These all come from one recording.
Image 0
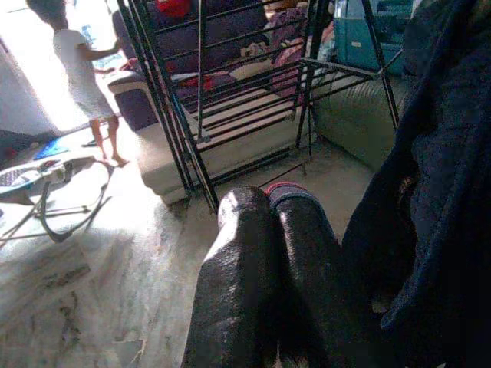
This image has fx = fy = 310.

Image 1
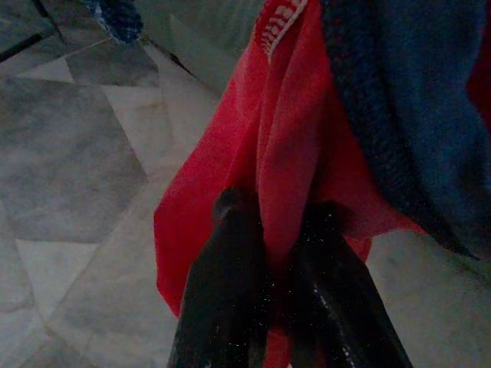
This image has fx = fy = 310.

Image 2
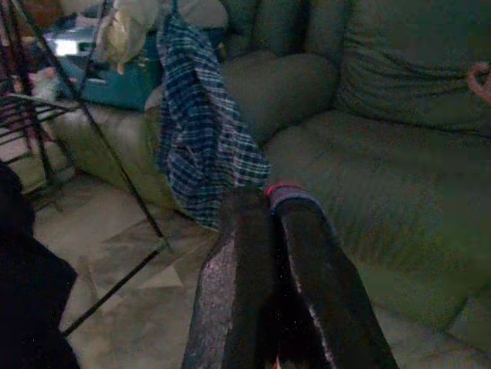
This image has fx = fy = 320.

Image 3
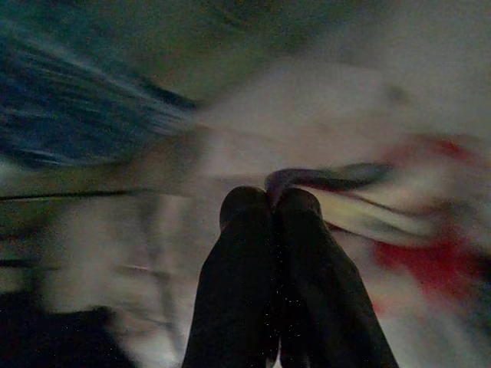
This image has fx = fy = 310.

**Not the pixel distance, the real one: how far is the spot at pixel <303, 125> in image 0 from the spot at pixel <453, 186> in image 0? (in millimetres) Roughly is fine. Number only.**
1169

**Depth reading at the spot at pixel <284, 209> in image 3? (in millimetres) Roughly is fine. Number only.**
76

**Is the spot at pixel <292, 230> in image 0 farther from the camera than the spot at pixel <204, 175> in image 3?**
No

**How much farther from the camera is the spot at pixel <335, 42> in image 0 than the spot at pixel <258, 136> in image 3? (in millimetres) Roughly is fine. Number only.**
248

